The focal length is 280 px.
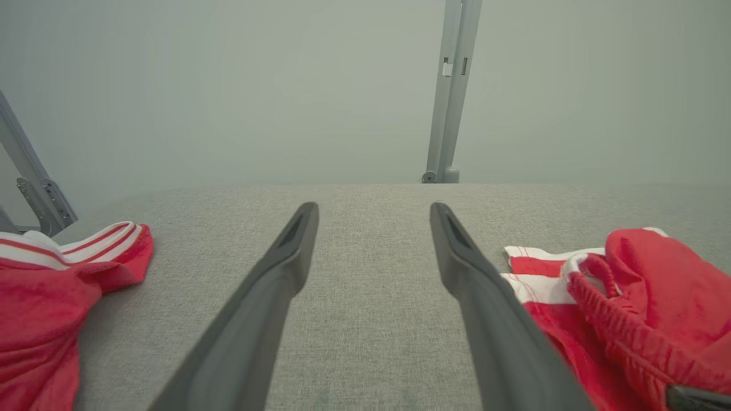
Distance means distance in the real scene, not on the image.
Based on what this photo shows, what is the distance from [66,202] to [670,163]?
1631 millimetres

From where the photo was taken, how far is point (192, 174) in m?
0.685

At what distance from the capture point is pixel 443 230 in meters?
0.090

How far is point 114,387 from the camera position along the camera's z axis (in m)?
0.162

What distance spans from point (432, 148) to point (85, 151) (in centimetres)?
83.0

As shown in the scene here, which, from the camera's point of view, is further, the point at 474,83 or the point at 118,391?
the point at 474,83

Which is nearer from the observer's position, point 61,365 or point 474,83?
point 61,365

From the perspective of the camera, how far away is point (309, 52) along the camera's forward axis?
1.831ft

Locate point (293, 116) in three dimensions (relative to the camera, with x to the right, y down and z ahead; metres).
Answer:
(-0.158, -0.180, 0.624)

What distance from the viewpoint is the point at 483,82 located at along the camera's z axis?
0.615 m

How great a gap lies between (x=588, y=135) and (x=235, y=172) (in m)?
0.880

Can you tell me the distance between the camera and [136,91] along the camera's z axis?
579 millimetres

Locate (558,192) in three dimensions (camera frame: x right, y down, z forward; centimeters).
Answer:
(26.3, -0.6, 37.6)

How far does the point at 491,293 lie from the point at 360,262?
187mm

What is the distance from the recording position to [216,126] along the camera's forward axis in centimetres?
62.7

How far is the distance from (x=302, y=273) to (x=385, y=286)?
15.5 centimetres

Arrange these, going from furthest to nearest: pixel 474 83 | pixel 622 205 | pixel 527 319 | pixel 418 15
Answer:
pixel 474 83, pixel 418 15, pixel 622 205, pixel 527 319

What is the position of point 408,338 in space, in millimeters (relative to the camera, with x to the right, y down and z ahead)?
(30, 96, 189)

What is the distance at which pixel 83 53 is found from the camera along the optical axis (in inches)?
21.01

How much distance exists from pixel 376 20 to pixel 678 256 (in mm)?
556

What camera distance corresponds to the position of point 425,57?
1.882 ft

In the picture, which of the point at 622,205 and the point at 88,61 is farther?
the point at 88,61

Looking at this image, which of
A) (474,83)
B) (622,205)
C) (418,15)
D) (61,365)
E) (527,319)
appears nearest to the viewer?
(527,319)
